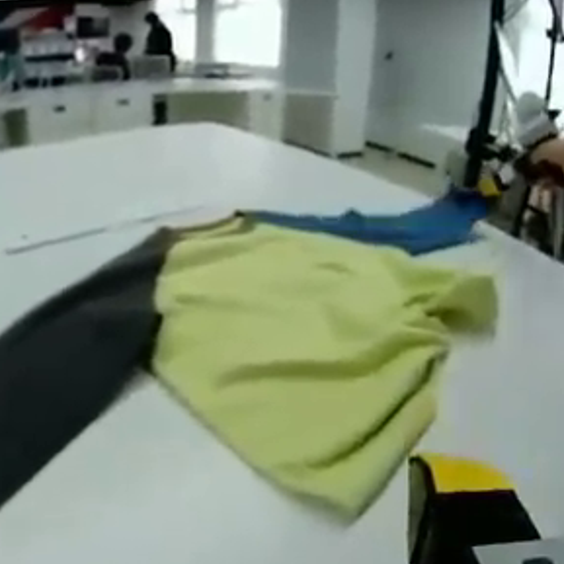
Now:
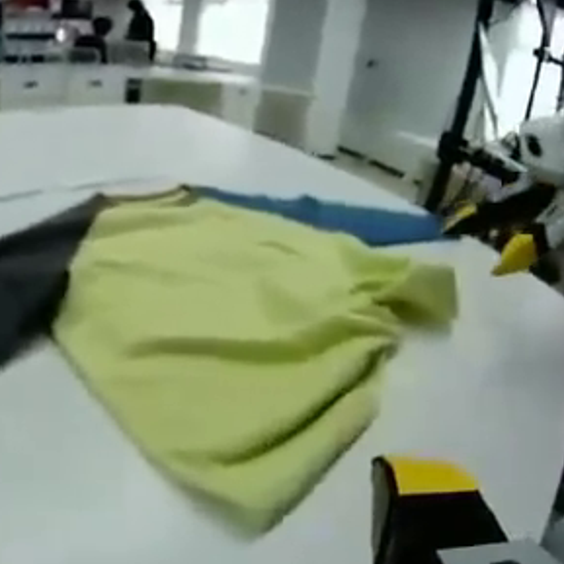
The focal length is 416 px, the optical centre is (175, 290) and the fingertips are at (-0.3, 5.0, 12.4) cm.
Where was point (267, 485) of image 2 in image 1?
[353, 484]
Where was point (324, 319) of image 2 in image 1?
[386, 334]
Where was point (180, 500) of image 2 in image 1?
[285, 502]
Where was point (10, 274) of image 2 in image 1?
[103, 316]
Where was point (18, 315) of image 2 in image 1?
[121, 356]
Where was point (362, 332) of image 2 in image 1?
[417, 343]
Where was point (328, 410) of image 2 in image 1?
[395, 416]
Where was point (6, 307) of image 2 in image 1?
[109, 350]
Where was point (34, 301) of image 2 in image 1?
[134, 343]
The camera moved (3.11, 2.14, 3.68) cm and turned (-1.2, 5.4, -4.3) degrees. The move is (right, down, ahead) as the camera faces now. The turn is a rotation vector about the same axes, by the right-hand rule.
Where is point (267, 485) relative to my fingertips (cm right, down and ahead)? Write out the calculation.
Same point in image 1: (353, 484)
Lens distortion: too large to triangulate
Depth ≈ 18.5 cm
Right of the camera ≈ 4.5 cm
Down from the camera ≈ 9.6 cm
From the fingertips = (right, down, depth) - fingertips = (4.5, 9.6, 18.5) - (-0.3, 5.0, 12.4) = (4.8, 4.6, 6.1) cm
Between the fingers? no
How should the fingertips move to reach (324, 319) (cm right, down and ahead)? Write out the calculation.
Same point in image 1: (386, 334)
Lens distortion: too large to triangulate
Depth ≈ 28.9 cm
Right of the camera ≈ 10.9 cm
Down from the camera ≈ 2.1 cm
From the fingertips = (right, down, depth) - fingertips = (10.9, 2.1, 28.9) - (-0.3, 5.0, 12.4) = (11.2, -2.9, 16.5) cm
Between the fingers? no
